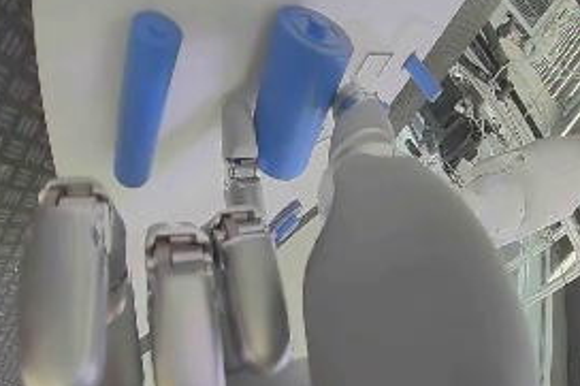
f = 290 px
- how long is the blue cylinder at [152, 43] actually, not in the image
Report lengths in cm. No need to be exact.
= 5
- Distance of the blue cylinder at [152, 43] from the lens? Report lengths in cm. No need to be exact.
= 6
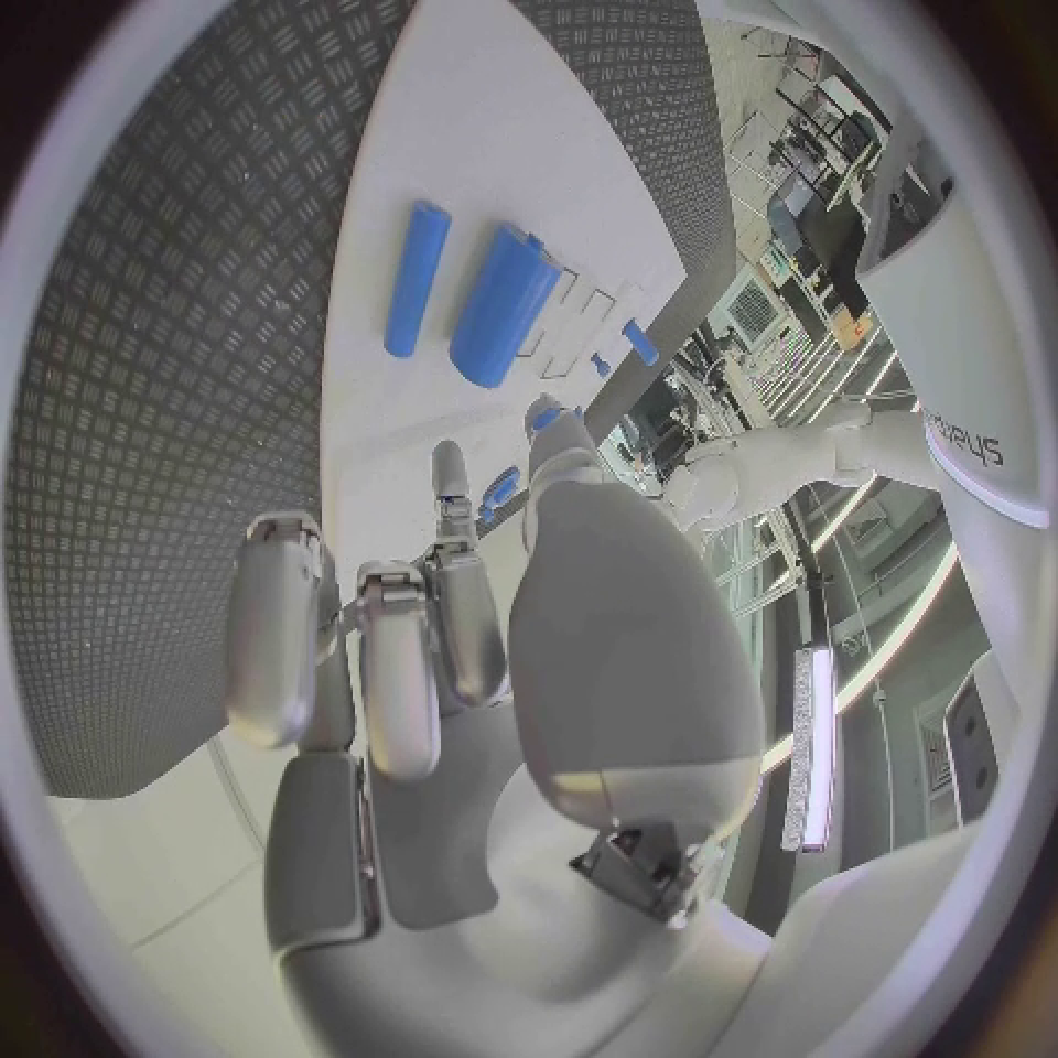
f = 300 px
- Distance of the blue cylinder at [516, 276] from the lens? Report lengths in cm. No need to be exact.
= 11
